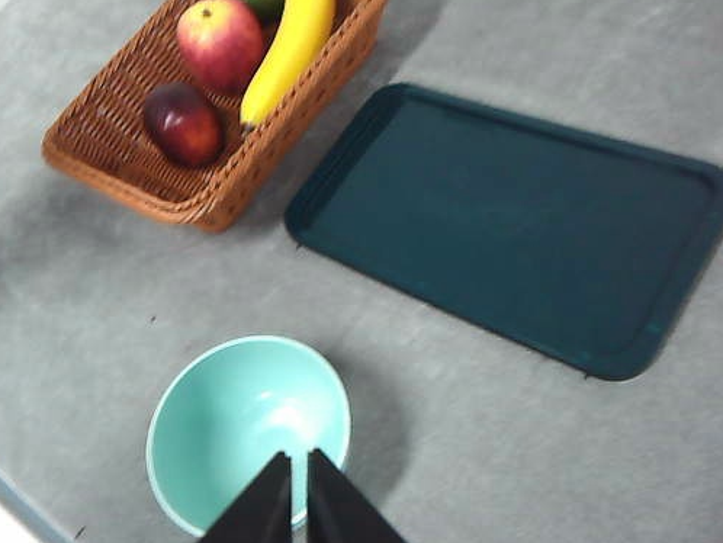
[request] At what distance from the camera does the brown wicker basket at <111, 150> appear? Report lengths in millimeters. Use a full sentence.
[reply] The brown wicker basket at <111, 150> lies at roughly 564 millimeters from the camera.
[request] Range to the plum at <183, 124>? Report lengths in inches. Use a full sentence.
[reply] The plum at <183, 124> lies at roughly 19.7 inches from the camera.
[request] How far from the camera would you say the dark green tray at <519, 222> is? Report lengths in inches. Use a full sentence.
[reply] In this image, the depth of the dark green tray at <519, 222> is roughly 17.0 inches.
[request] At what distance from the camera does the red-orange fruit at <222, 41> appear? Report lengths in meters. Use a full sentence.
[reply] The depth of the red-orange fruit at <222, 41> is 0.516 meters.
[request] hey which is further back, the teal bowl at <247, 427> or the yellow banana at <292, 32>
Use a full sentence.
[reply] Out of the teal bowl at <247, 427> and the yellow banana at <292, 32>, the one further from the camera is the yellow banana.
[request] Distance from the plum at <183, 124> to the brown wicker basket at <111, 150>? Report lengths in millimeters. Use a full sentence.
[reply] The Euclidean distance from the brown wicker basket at <111, 150> to the plum at <183, 124> measures 98 millimeters.
